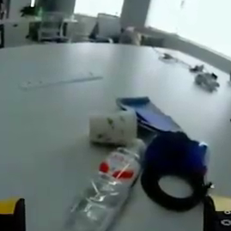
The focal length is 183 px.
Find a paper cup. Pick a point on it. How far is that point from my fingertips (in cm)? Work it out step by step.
Where the fingertips would meet: at (105, 192), depth ≈ 12.4 cm
Paper cup: at (113, 128), depth ≈ 31.6 cm
Ahead = object depth − fingertip depth = 31.6 − 12.4 = 19.2 cm
Right of the fingertips ≈ 1.1 cm
Down from the fingertips ≈ -4.0 cm
Distance = √(ahead² + right² + down²) = √(19.2² + 1.1² + (-4.0)²) = 19.6 cm
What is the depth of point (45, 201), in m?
0.224
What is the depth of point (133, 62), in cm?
93.2
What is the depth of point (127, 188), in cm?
21.8
